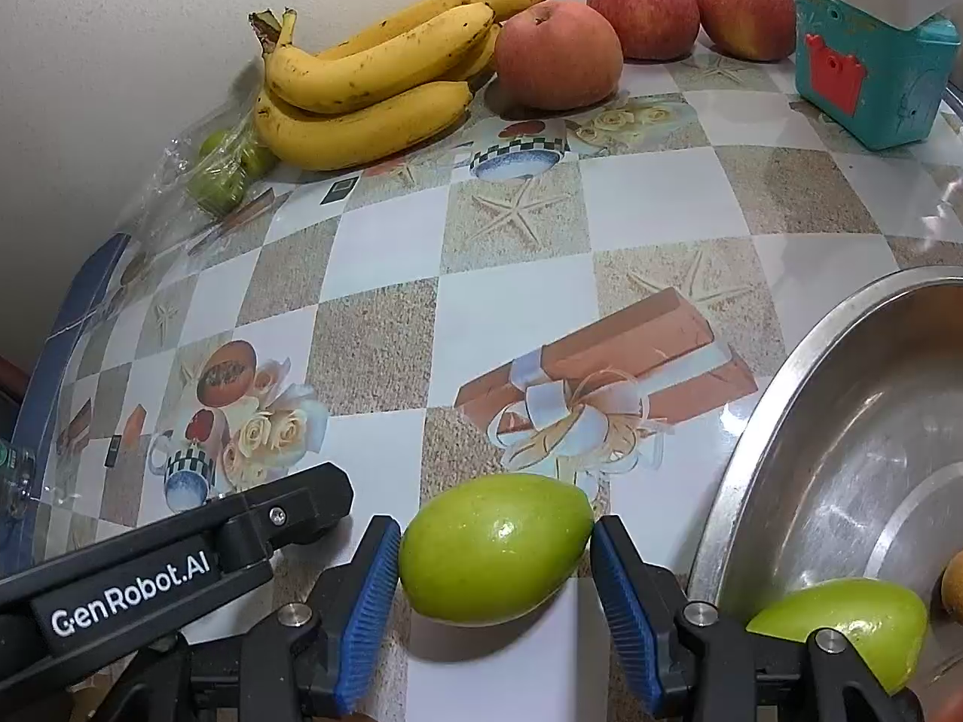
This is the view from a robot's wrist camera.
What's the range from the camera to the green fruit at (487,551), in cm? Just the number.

10.4

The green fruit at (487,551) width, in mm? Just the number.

47

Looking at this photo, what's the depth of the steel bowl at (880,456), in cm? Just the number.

11.2

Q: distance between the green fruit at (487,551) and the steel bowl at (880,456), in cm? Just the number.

13.0

